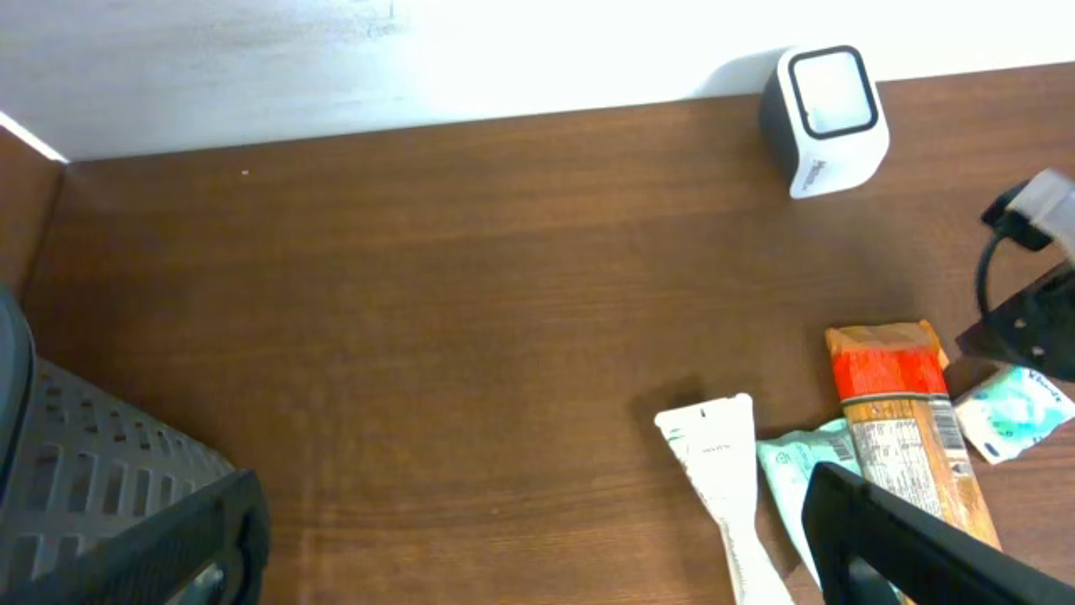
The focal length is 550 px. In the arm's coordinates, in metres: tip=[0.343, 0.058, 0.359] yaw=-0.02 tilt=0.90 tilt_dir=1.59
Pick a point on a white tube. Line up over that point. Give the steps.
White tube: pixel (707, 429)
Going straight down, the gripper lands at: (560, 546)
Error right in the image ~ 0.118 m
Error up in the image ~ 0.086 m
Image right, in the arm's axes = (cos(yaw), sin(yaw)) = (cos(-0.02), sin(-0.02)) = (1.000, -0.020)
Image up, in the arm's axes = (-sin(yaw), cos(yaw)) = (0.020, 1.000)
Move = error right * image right + error up * image up = 0.118 * (1.000, -0.020) + 0.086 * (0.020, 1.000) = (0.120, 0.084) m
New position = tip + move = (0.343, 0.058) + (0.120, 0.084) = (0.463, 0.142) m
Distance to move = sqrt(0.120**2 + 0.084**2) = 0.146 m
Lined up already (within 0.02 m)? 0.146 >= 0.02, so no
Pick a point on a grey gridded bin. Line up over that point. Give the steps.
Grey gridded bin: pixel (98, 464)
Going straight down, the gripper lands at: (560, 546)
Error right in the image ~ -0.232 m
Error up in the image ~ 0.030 m
Image right, in the arm's axes = (cos(yaw), sin(yaw)) = (cos(-0.02), sin(-0.02)) = (1.000, -0.020)
Image up, in the arm's axes = (-sin(yaw), cos(yaw)) = (0.020, 1.000)
Move = error right * image right + error up * image up = -0.232 * (1.000, -0.020) + 0.030 * (0.020, 1.000) = (-0.231, 0.035) m
New position = tip + move = (0.343, 0.058) + (-0.231, 0.035) = (0.112, 0.093) m
Distance to move = sqrt((-0.231)**2 + 0.035**2) = 0.234 m
Lined up already (within 0.02 m)? 0.234 >= 0.02, so no
